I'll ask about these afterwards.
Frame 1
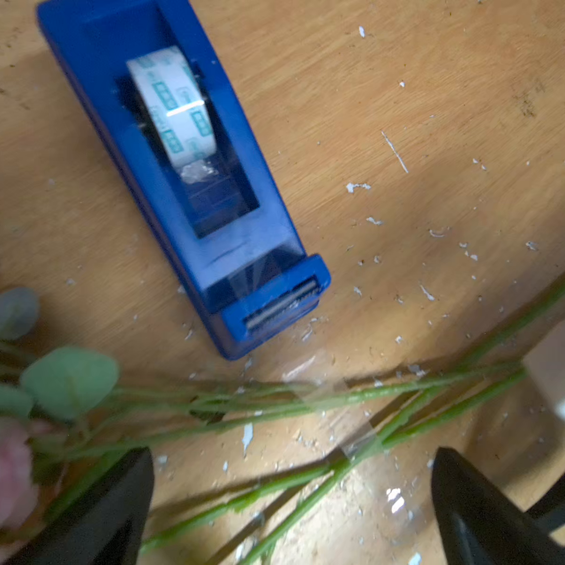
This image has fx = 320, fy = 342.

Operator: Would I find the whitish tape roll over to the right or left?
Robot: Left
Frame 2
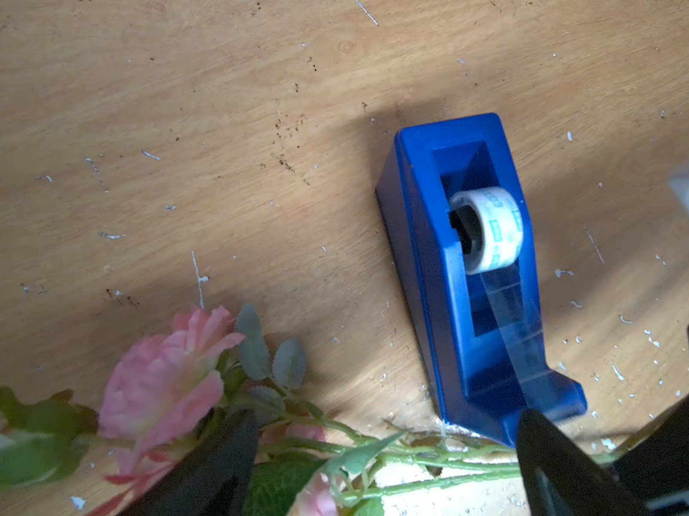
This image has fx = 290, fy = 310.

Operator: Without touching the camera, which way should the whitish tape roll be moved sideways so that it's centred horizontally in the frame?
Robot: Left
